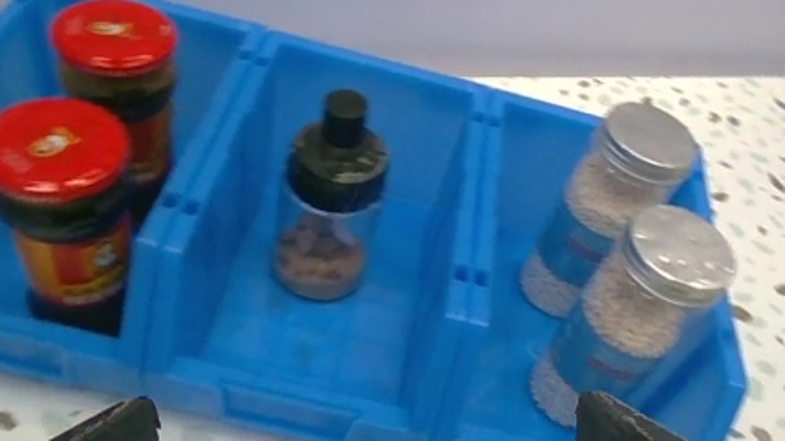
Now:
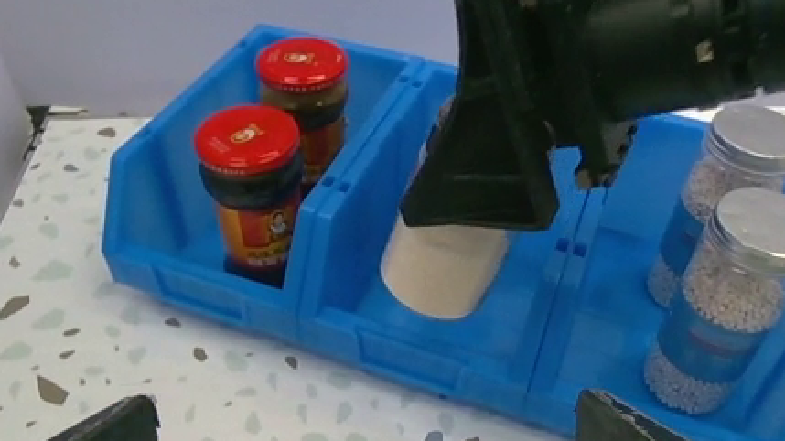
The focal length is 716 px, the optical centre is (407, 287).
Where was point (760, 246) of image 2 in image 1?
[679, 277]
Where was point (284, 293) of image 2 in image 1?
[123, 345]
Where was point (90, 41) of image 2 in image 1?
out of view
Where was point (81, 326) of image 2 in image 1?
out of view
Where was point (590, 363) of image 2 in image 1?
[475, 382]
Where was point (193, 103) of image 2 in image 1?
out of view
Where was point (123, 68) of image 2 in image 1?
out of view
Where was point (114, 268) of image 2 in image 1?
out of view
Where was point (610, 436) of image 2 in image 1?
on the gripper
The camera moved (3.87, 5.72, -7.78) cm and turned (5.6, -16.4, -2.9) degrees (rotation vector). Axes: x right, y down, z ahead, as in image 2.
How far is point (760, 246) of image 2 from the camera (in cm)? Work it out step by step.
Same point in image 1: (679, 277)
Lens distortion: small
Without the rotation = (679, 277) rotated by (-5.6, 16.4, 2.9) degrees = (951, 374)
Parallax in x = 951 - 760 = 191 px
Pixels from centre = 951 - 407 = 544 px
Depth = (focal length * move right - pixels from centre * move ahead) / parallax = (716 * 3.87 - 544 * (-7.78)) / 191 = (2770.92 - (-4232.32)) / 191 = 7003.24 / 191 = 36.7 cm
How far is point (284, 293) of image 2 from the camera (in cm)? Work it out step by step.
Same point in image 1: (123, 345)
Lens distortion: small
Without the rotation = (123, 345) rotated by (-5.6, 16.4, 2.9) degrees = (335, 402)
Parallax in y = 402 - 293 = 109 px
Pixels from centre = 402 - 287 = 115 px
Depth = (focal length * move down - pixels from centre * move ahead) / parallax = (716 * 5.72 - 115 * (-7.78)) / 109 = (4095.52 - (-894.7)) / 109 = 4990.22 / 109 = 45.8 cm
